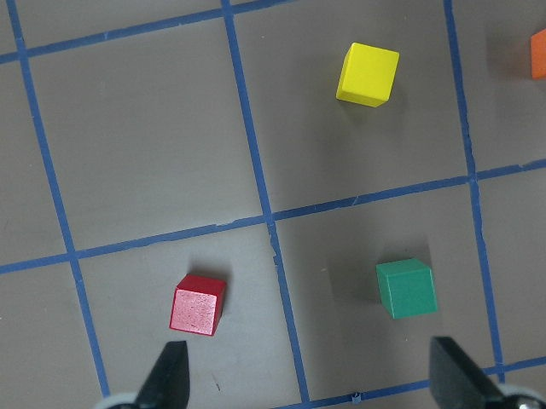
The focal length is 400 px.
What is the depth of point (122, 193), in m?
0.463
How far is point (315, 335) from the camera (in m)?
0.478
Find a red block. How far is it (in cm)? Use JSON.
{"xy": [198, 302], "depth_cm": 42.1}
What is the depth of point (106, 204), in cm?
46.4
